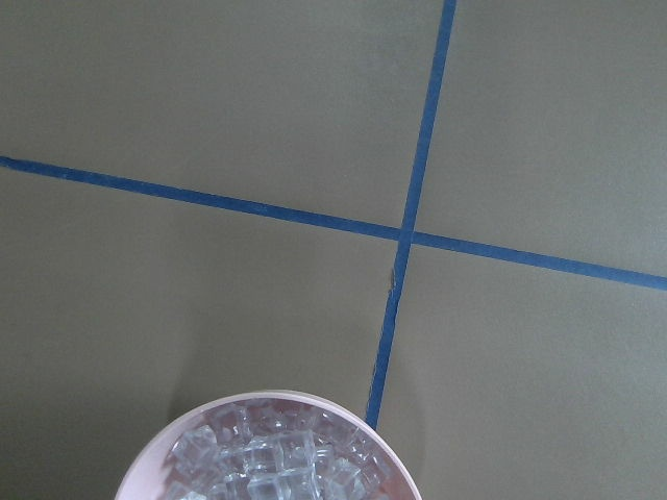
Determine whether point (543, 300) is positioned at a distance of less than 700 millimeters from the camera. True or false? True.
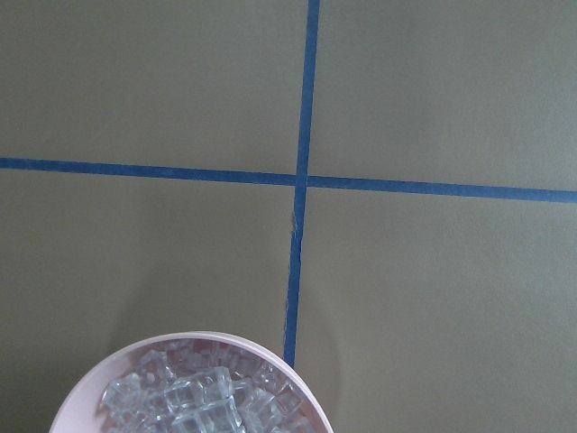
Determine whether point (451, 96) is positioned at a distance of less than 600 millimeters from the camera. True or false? True.
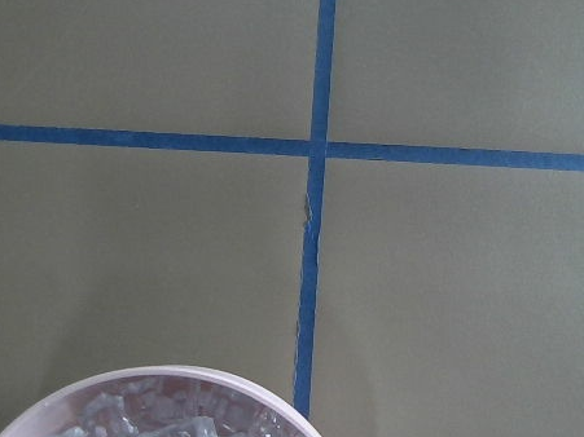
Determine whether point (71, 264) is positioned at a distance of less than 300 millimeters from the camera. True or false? False.
